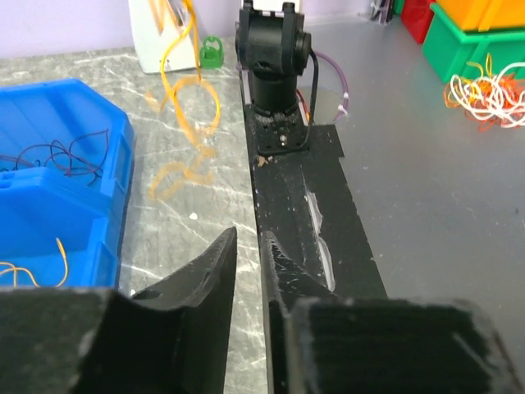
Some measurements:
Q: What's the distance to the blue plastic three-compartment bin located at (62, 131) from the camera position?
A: 408 mm
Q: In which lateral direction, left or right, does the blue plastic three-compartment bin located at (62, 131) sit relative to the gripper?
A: left
